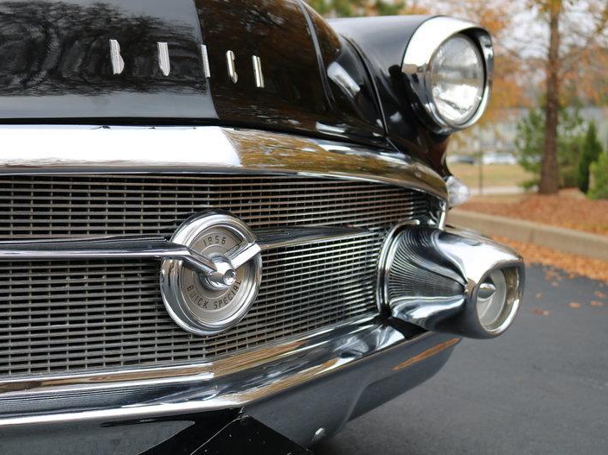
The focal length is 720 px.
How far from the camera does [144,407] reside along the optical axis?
130 centimetres

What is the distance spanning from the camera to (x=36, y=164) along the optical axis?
1190 mm

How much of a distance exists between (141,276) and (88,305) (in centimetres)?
11

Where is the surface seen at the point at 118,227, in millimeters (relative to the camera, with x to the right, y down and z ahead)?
(-346, 0, 1335)

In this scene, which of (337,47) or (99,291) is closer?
(99,291)

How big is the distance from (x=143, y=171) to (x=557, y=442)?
77.2 inches

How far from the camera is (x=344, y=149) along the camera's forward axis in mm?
1648

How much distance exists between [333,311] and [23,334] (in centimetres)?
74

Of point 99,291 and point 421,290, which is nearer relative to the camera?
point 99,291

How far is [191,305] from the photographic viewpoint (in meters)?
1.39

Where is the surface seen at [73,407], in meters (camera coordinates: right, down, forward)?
(-0.40, 0.32, 1.26)

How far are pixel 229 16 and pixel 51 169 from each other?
637mm

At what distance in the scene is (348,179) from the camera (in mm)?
1628

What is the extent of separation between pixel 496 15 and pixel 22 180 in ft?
38.9

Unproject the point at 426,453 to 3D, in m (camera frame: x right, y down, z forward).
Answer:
(0.42, 0.77, 2.45)

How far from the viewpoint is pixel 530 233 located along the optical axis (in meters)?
8.14

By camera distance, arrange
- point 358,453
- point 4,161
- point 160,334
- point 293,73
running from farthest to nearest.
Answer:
1. point 358,453
2. point 293,73
3. point 160,334
4. point 4,161

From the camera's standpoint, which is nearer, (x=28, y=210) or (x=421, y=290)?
(x=28, y=210)

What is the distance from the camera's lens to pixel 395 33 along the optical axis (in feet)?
6.81

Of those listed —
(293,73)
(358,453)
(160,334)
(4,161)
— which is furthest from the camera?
(358,453)

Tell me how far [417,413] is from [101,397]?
176 centimetres

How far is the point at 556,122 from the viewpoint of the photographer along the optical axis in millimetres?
12561

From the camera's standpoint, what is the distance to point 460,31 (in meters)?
1.95
